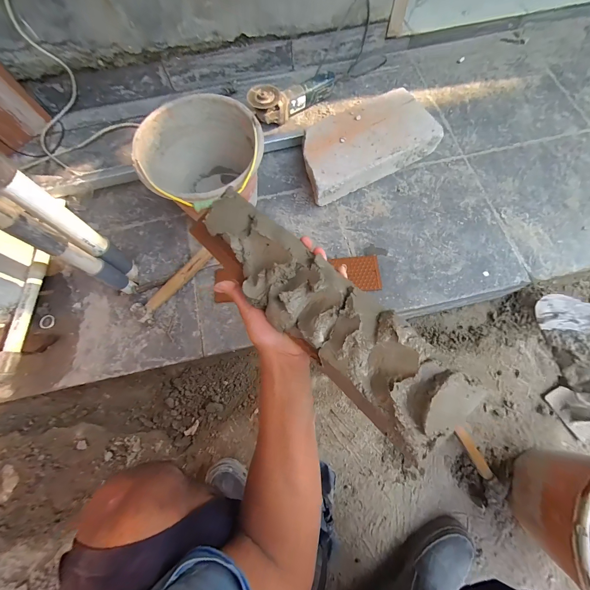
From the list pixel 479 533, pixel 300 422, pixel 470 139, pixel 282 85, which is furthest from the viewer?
pixel 282 85

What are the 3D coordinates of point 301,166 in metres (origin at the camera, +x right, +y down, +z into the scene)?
(0.018, -0.375, 0.793)

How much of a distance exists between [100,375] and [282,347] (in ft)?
1.80

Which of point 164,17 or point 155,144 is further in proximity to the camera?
point 164,17

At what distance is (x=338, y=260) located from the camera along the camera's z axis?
682mm

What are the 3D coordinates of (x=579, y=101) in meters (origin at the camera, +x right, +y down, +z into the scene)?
(0.891, -0.606, 0.848)

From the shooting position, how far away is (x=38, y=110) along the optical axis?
0.86 meters

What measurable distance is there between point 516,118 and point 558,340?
0.94 m

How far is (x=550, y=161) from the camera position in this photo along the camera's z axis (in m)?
0.78

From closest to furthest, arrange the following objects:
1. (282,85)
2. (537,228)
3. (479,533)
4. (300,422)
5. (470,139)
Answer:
1. (300,422)
2. (479,533)
3. (537,228)
4. (470,139)
5. (282,85)

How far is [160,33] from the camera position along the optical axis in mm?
769

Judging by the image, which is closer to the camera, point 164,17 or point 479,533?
point 479,533

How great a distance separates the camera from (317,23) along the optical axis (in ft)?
2.73

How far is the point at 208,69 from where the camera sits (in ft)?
2.86

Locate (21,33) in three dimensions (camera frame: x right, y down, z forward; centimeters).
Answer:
(-67.9, -65.0, 67.4)

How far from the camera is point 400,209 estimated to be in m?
0.74

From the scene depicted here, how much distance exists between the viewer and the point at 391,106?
0.75m

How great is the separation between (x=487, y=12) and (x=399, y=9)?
0.39 m

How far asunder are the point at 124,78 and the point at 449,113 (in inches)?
40.27

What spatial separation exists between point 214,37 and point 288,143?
15.40 inches

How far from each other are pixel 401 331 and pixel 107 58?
1110mm

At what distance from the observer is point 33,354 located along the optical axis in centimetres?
63.3

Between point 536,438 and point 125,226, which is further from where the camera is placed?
point 125,226
